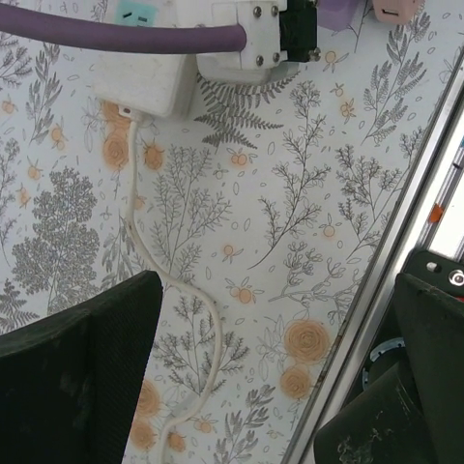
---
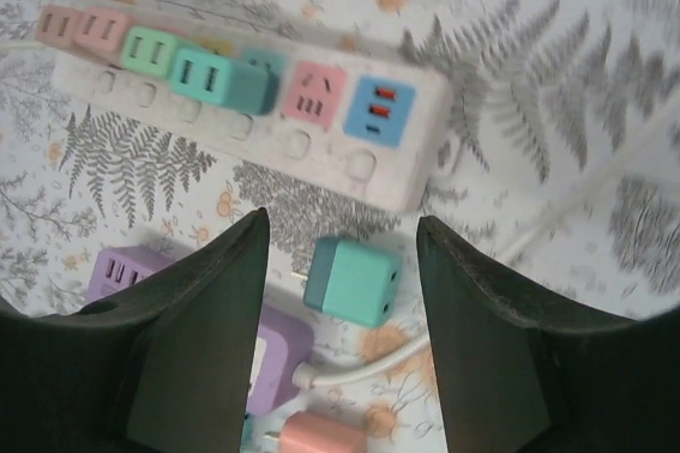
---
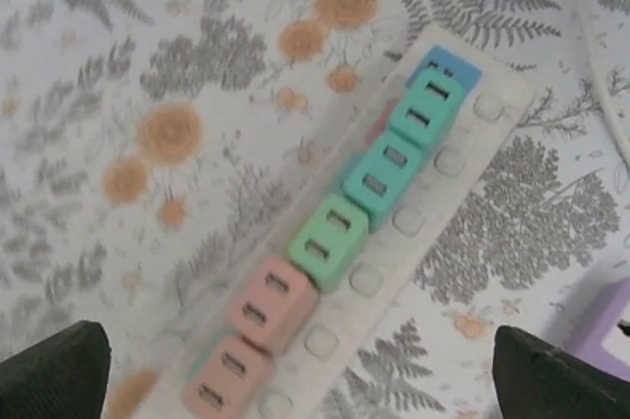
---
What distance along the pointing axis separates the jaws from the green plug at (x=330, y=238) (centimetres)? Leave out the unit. 12.0
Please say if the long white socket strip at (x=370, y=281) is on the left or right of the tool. right
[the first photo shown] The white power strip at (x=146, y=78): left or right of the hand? left
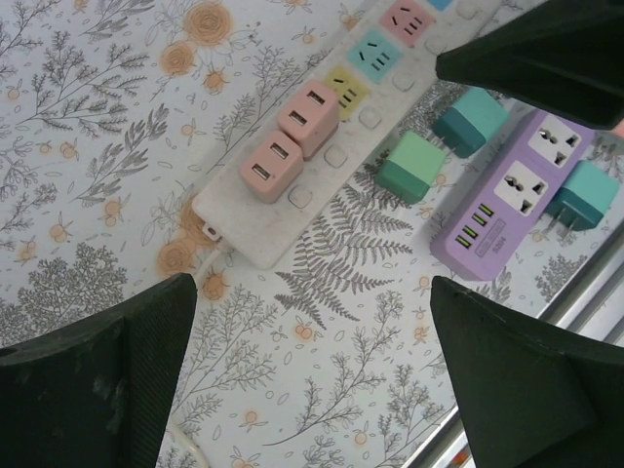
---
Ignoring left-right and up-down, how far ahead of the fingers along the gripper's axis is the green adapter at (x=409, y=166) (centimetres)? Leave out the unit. 15.4
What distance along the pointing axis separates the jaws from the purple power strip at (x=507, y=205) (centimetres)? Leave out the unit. 12.9
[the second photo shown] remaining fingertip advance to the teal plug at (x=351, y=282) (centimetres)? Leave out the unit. 3.3
